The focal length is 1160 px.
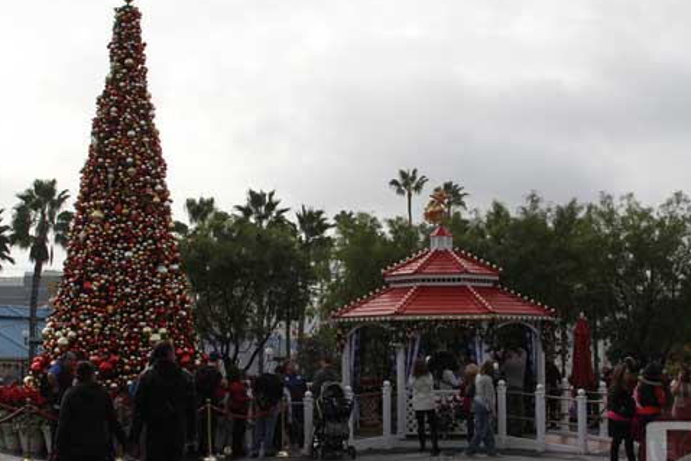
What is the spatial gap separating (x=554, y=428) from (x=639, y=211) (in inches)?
919

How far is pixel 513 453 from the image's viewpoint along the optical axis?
1957 cm

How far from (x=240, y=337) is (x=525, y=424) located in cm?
2819

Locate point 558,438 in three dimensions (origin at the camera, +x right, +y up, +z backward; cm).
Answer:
(388, -379, -2105)

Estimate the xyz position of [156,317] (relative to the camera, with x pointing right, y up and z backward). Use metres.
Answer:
(-3.46, -1.59, -21.17)

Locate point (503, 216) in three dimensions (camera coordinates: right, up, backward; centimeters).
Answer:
(607, 55, -4435)

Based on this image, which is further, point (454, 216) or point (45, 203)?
point (45, 203)

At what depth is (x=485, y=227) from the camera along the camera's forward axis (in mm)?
44409

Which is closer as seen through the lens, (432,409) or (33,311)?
(432,409)

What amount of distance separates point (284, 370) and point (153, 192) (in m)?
4.38

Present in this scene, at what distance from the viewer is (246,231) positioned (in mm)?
48381

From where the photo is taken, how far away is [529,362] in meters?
23.5

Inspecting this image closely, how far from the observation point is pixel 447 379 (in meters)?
20.7

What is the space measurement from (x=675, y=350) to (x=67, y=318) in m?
31.2

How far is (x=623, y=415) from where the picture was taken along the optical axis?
16.9 m

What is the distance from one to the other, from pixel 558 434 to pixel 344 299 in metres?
21.4

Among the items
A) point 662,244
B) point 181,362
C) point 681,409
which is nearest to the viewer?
point 681,409

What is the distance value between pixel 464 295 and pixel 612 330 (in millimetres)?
24494

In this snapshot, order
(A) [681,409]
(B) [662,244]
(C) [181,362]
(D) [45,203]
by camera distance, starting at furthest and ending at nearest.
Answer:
(D) [45,203] > (B) [662,244] > (C) [181,362] > (A) [681,409]

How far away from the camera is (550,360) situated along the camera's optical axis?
84.2 feet

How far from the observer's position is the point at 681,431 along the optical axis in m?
17.2

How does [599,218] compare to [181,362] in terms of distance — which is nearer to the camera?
[181,362]

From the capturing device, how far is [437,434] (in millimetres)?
19874
